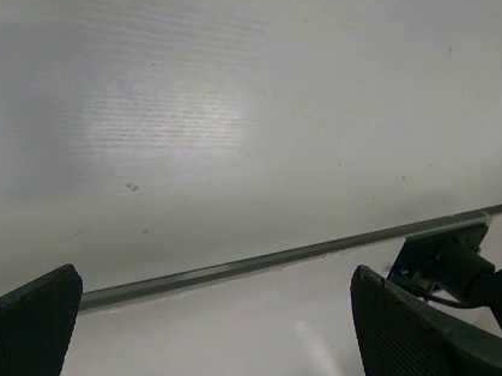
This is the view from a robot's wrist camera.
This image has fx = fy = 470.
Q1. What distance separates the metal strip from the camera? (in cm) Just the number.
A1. 34.5

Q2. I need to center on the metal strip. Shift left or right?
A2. left

